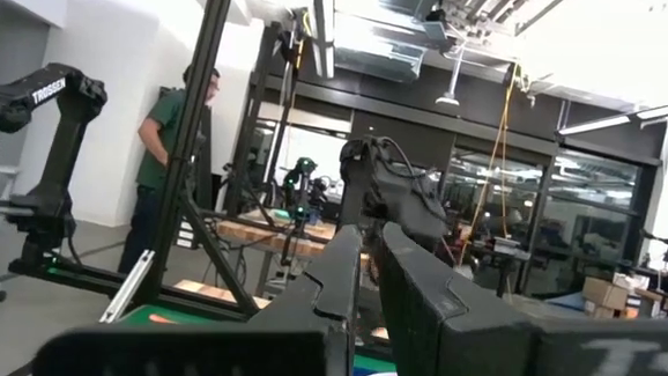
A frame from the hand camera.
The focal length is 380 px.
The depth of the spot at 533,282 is 4.76 m.
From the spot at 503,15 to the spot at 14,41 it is 4.37 m.
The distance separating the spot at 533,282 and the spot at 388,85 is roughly 3.12 m.
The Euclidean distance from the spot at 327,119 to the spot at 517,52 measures 2.28 m.
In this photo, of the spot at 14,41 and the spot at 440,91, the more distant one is the spot at 440,91.
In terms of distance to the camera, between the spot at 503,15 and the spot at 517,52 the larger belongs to the spot at 517,52.
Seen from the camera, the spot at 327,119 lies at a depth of 4.76 m.
